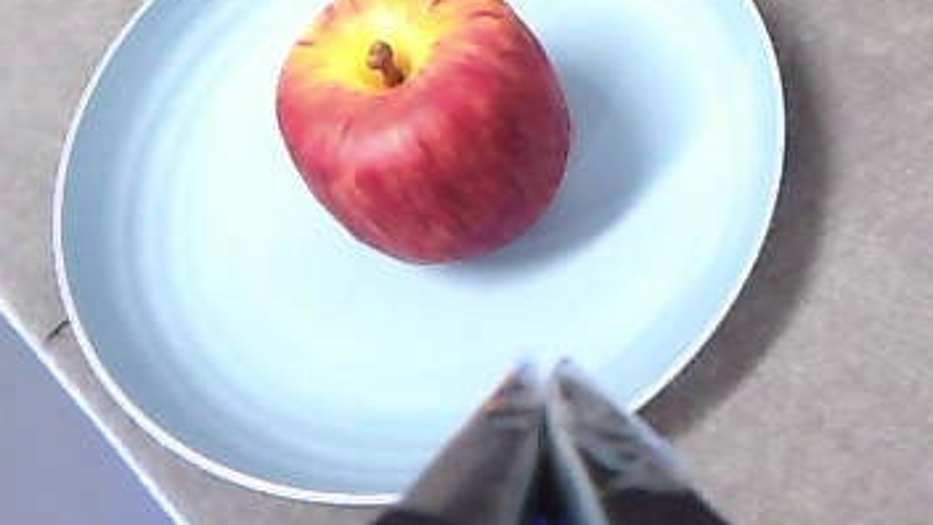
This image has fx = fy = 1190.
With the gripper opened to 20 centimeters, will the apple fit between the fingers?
Yes
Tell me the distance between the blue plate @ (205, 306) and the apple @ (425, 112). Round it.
10 centimeters
